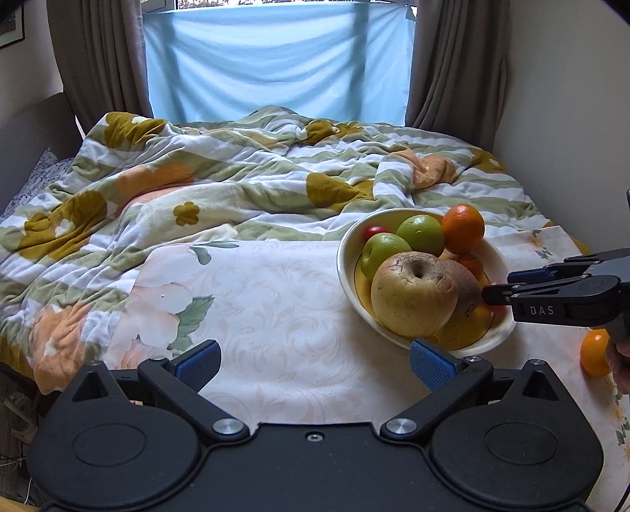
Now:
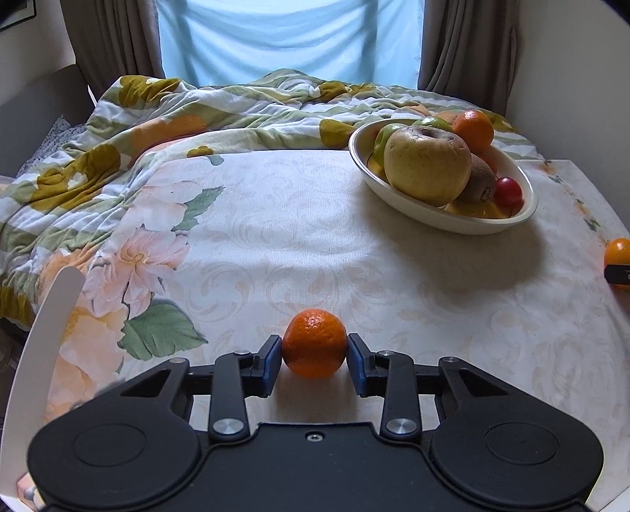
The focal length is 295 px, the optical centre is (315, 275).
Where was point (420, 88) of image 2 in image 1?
[408, 123]
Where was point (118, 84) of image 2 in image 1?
[104, 121]
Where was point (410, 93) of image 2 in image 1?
[397, 131]
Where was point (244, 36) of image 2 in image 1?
[231, 69]
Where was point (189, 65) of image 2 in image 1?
[176, 98]
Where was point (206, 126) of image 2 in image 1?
[191, 174]
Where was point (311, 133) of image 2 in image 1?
[298, 189]
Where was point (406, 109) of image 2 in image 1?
[393, 156]
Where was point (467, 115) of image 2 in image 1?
[458, 212]
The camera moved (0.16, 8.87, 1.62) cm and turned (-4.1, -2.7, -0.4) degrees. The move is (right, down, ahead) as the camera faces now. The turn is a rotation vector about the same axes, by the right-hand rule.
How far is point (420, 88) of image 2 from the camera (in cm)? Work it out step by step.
In image 1: (408, 123)
Lens distortion: too large to triangulate
Depth ≈ 117.6 cm
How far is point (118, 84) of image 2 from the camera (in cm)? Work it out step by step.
In image 1: (104, 121)
Lens distortion: too large to triangulate
Depth ≈ 70.5 cm
